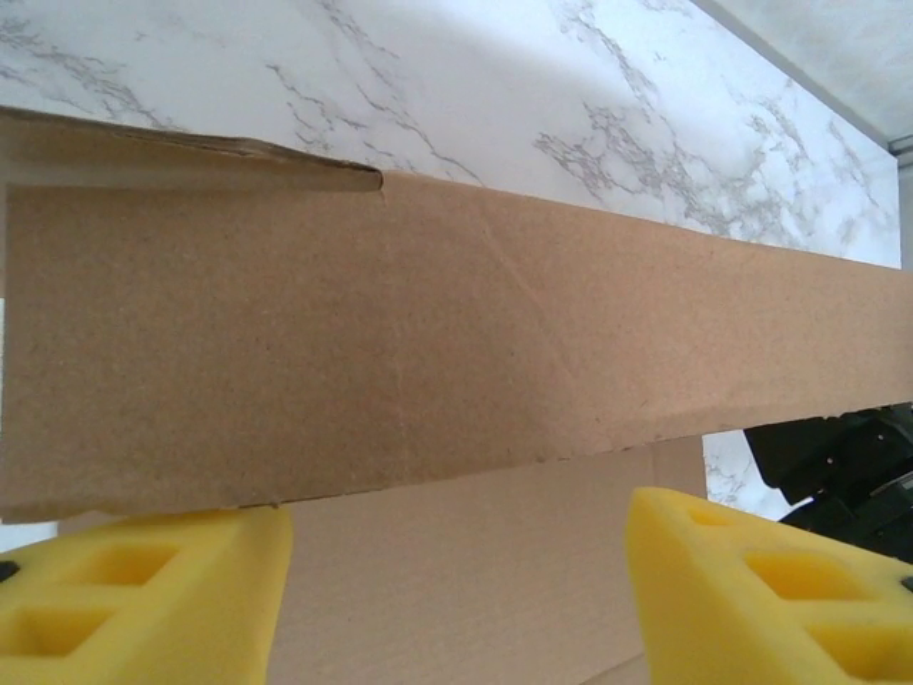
Prompt: What left/right and up/down correction puts the paper box seen at 457,343 dead ahead of the jaws?
Response: 0.1 cm to the left, 2.7 cm up

Prompt: Compute the depth of the paper box seen at 457,343 in camera coordinates.
Response: 9.3 cm

